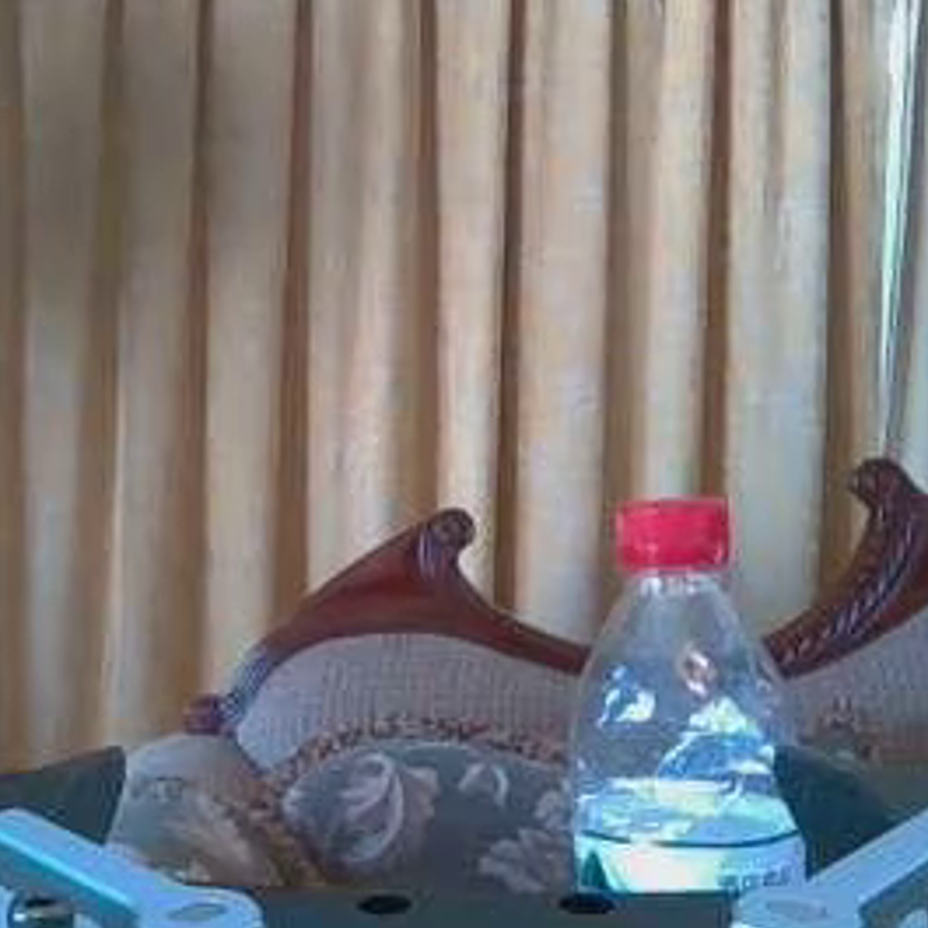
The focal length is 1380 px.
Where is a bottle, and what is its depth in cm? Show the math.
Pixel: (677, 719)
Endpoints: (581, 701), (780, 691)
Span in the image = √((780 - 581)² + (701 - 691)²) = 199 px
Physical span ≈ 5.8 cm
Depth = focal length × physical span / span in the image = 1380 × 5.8 / 199 = 40.2 cm
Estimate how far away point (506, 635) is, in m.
1.810
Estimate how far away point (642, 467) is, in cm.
233.6
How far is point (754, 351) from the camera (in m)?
2.298
